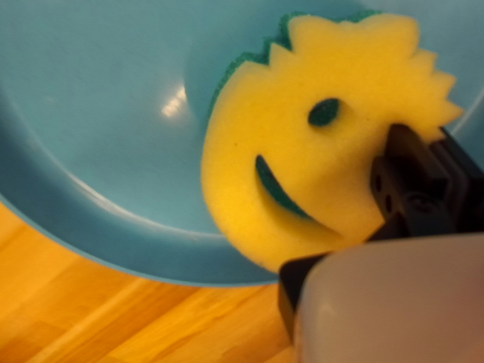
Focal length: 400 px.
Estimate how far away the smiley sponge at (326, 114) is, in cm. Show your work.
Real span ≈ 10.4 cm
Edges: (234, 245), (397, 15)
Span in the image = sqrt((397 - 234)^2 + (245 - 15)^2) = 282 px
Depth = focal length * real span / span in the image = 400 * 10.4 / 282 = 14.8 cm
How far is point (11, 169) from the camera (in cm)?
15.7
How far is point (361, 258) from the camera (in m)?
0.076
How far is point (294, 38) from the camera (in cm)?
13.2
